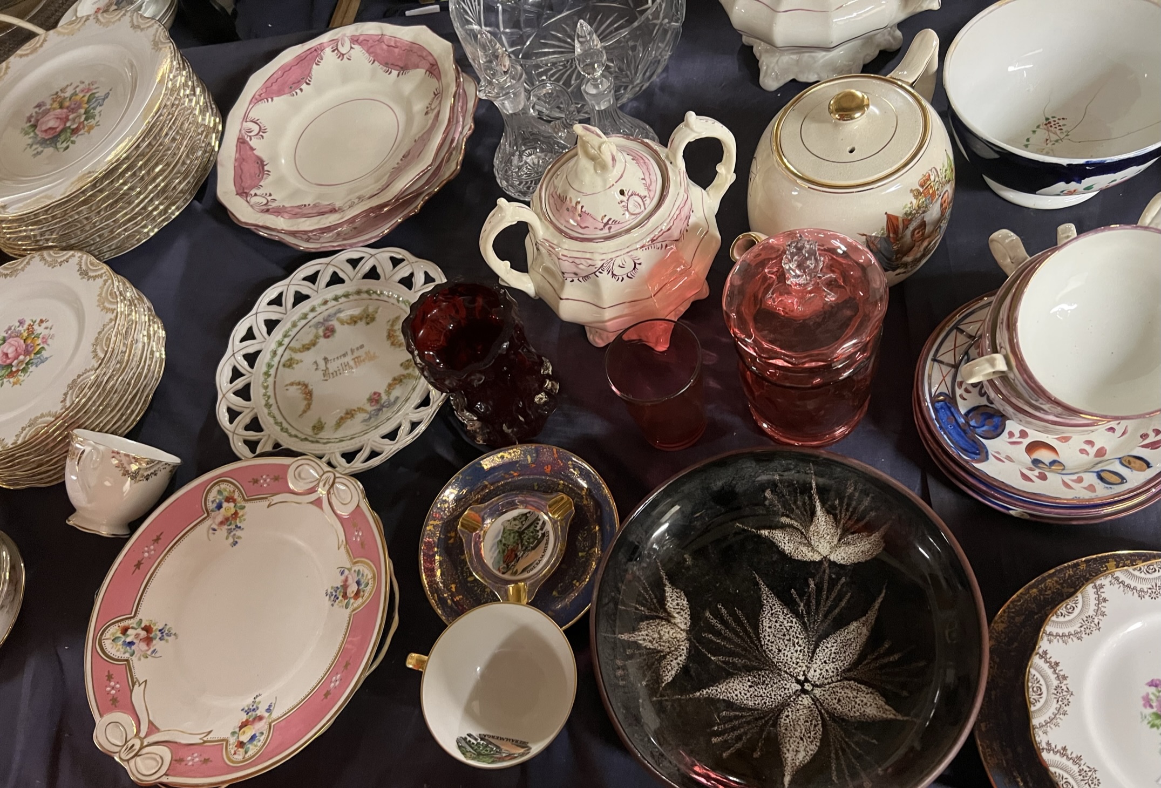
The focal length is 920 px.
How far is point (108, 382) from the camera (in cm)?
69.0
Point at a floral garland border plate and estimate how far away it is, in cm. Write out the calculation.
Location: (298, 332)
Edges: (250, 455), (412, 258)
Apparent size = sqrt((412 - 250)^2 + (455 - 258)^2) = 255 px
Physical size: about 19.5 cm
Distance from the camera = focal length * physical size / apparent size = 920 * 19.5 / 255 = 70.4 cm
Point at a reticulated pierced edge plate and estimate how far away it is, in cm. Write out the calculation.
Location: (270, 323)
Edges: (239, 455), (402, 251)
Apparent size = sqrt((402 - 239)^2 + (455 - 251)^2) = 261 px
Physical size: about 20.1 cm
Distance from the camera = focal length * physical size / apparent size = 920 * 20.1 / 261 = 70.9 cm
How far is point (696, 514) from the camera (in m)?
0.56
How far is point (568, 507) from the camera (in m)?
0.60
